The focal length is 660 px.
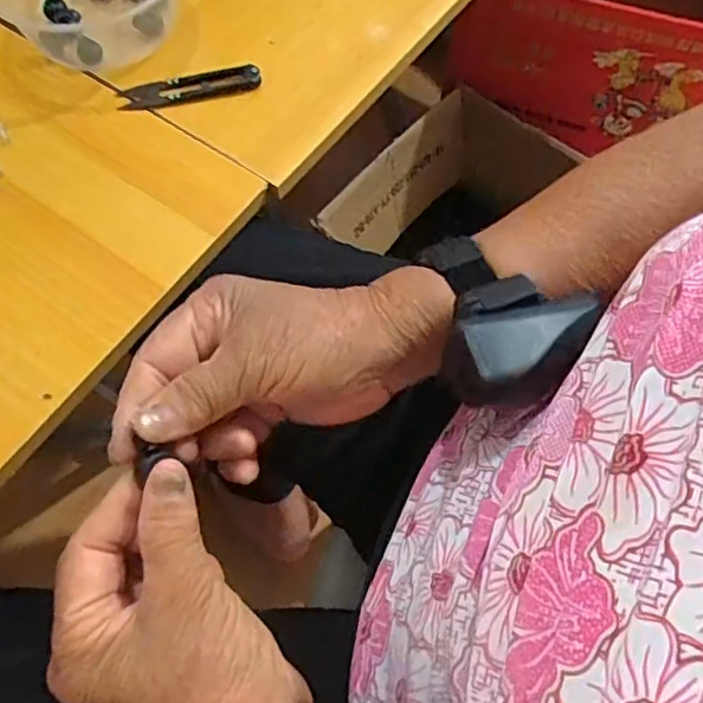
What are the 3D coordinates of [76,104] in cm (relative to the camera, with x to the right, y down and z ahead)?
(-19.7, -17.7, 47.0)

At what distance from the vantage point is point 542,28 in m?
0.773

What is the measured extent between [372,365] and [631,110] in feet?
2.381

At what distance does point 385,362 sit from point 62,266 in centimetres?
24.6

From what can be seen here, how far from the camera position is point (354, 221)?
0.862 metres

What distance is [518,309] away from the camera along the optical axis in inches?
10.45

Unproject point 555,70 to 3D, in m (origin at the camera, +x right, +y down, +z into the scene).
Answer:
(0.254, -0.350, 0.816)

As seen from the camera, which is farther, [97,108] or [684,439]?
[97,108]

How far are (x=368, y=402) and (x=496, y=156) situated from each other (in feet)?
2.354

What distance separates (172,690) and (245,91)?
0.397 metres

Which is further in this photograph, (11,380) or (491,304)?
(11,380)

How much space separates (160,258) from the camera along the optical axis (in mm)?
422

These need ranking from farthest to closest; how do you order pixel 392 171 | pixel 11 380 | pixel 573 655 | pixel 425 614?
1. pixel 392 171
2. pixel 11 380
3. pixel 425 614
4. pixel 573 655

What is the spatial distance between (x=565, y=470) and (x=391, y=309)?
103 mm

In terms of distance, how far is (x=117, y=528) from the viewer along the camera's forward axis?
263 mm

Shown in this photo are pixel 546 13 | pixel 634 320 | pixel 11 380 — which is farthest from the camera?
pixel 546 13

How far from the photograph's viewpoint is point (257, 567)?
0.766 meters

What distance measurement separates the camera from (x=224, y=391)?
267 millimetres

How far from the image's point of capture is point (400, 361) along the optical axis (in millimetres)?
286

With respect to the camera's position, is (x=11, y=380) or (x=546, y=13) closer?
(x=11, y=380)

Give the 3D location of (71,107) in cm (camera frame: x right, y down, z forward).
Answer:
(-20.0, -17.4, 46.8)

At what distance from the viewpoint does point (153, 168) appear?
450mm

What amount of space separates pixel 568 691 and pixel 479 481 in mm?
111
